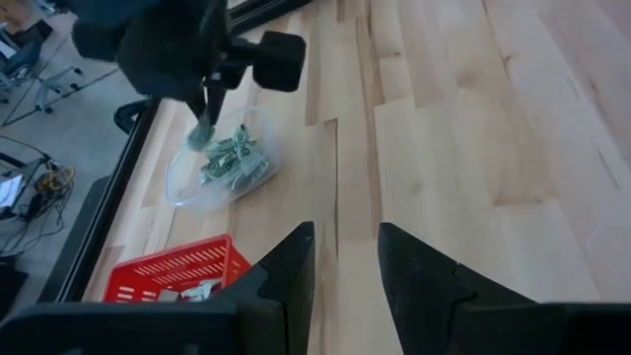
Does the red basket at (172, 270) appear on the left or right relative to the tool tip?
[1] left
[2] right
1
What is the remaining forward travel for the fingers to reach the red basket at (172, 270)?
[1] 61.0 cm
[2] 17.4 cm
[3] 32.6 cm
2
